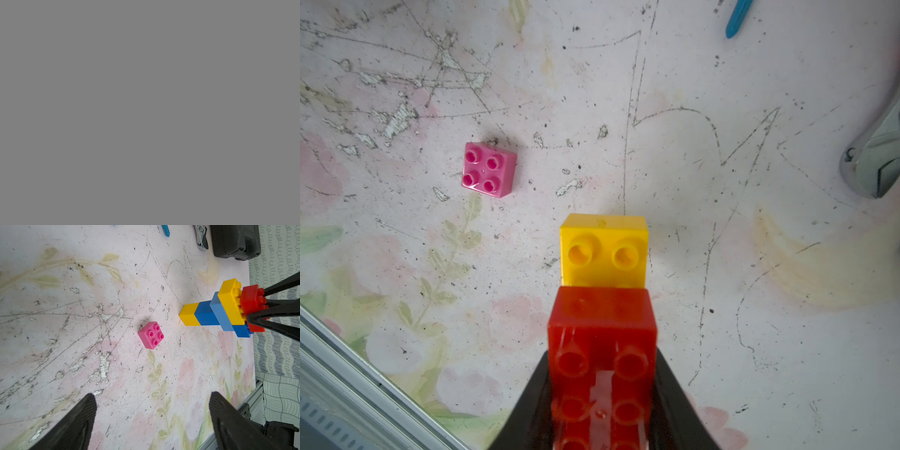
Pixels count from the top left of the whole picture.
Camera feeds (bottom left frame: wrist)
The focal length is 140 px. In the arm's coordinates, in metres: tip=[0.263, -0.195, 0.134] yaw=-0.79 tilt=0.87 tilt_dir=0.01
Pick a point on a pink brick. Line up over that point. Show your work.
Pink brick: at (151, 335)
Going straight down, the gripper lands at: (95, 370)
Gap right in the picture ≈ 0.077 m
Gap up in the picture ≈ 0.045 m
Picture right, in the arm's axes = (cos(yaw), sin(yaw)) = (cos(-0.79), sin(-0.79)) = (0.704, -0.710)
Picture up, in the arm's axes = (-sin(yaw), cos(yaw)) = (0.710, 0.704)
Move = gap right * picture right + gap up * picture up = 0.077 * (0.704, -0.710) + 0.045 * (0.710, 0.704) = (0.086, -0.023) m
Target = tip + move = (0.263, -0.195) + (0.086, -0.023) = (0.349, -0.218) m
Length of the move = sqrt(0.086^2 + (-0.023)^2) = 0.089 m
Lined up to begin with (within 0.02 m)? 0.089 >= 0.02, so no
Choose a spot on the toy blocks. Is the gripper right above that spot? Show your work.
Toy blocks: at (215, 312)
Going straight down, the gripper lands at: (95, 370)
Gap right in the picture ≈ 0.167 m
Gap up in the picture ≈ 0.081 m
Picture right, in the arm's axes = (cos(yaw), sin(yaw)) = (cos(-0.79), sin(-0.79)) = (0.704, -0.710)
Picture up, in the arm's axes = (-sin(yaw), cos(yaw)) = (0.710, 0.704)
Move = gap right * picture right + gap up * picture up = 0.167 * (0.704, -0.710) + 0.081 * (0.710, 0.704) = (0.175, -0.062) m
Target = tip + move = (0.263, -0.195) + (0.175, -0.062) = (0.438, -0.257) m
Length of the move = sqrt(0.175^2 + (-0.062)^2) = 0.186 m
Lined up (within 0.02 m)? 0.186 >= 0.02, so no
